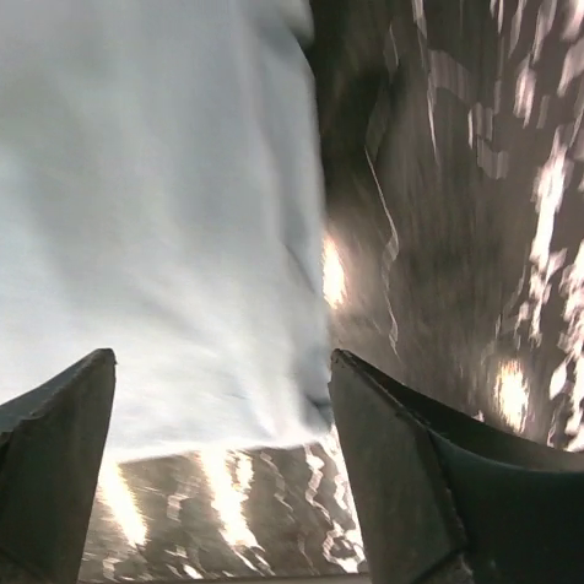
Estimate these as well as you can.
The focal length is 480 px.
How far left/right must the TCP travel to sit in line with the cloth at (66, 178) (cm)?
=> 5.5 to the left
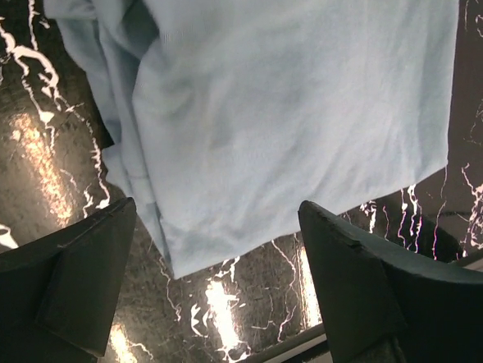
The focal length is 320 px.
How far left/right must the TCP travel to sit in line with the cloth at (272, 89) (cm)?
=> 3.4 to the right
